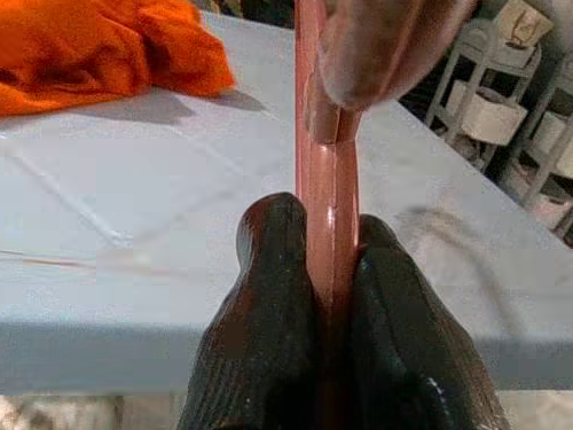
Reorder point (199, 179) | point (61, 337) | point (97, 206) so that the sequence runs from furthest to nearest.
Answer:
point (199, 179)
point (97, 206)
point (61, 337)

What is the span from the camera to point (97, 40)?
31.8 centimetres

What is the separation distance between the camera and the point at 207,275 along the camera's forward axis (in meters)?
0.203

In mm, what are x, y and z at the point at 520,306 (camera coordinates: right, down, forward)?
(126, 49, 251)

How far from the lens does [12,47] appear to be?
0.285 metres

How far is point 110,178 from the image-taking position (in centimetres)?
25.0

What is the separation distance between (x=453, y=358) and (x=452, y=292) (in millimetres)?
197

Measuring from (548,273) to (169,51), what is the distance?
0.315 meters

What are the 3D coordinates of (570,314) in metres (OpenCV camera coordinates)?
(0.156, 0.055, 0.257)

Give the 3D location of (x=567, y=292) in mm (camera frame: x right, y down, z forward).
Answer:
(167, 46, 277)

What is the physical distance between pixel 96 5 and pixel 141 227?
176 millimetres

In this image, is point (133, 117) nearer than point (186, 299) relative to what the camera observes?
No

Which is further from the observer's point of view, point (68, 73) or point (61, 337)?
point (68, 73)

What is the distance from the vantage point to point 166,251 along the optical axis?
20.9cm

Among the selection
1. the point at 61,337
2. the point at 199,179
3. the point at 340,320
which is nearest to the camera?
the point at 340,320

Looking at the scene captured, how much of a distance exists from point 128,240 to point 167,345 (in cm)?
5.8

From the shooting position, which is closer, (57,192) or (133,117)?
(57,192)

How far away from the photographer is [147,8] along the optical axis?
1.197 ft

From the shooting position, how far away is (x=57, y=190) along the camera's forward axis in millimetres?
228

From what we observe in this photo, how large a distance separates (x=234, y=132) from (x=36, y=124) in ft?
0.432

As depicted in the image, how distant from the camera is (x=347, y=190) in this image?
80 mm

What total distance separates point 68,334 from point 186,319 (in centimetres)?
4.1

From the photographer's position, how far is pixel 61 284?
17.4cm
